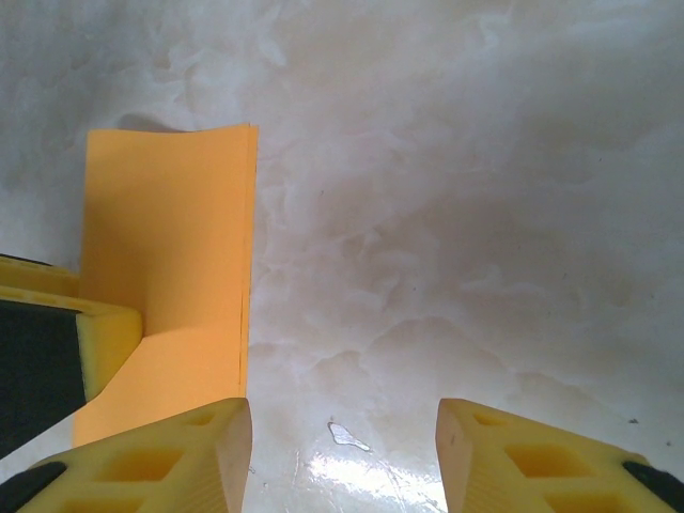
Input: What is the distance between the camera and the marbled bench seen at 481,214? [inches]
Output: 5.0 in.
Input: Report the depth difference of the spot at 173,148 with respect to the spot at 420,186. [inches]
Output: 2.3 in.
Input: Where along the depth axis is the spot at 432,33, counting from the camera? [inches]
Output: 5.3 in.
Input: Please tell me the depth of the spot at 61,436 as seen from the camera. [inches]
Output: 9.5 in.
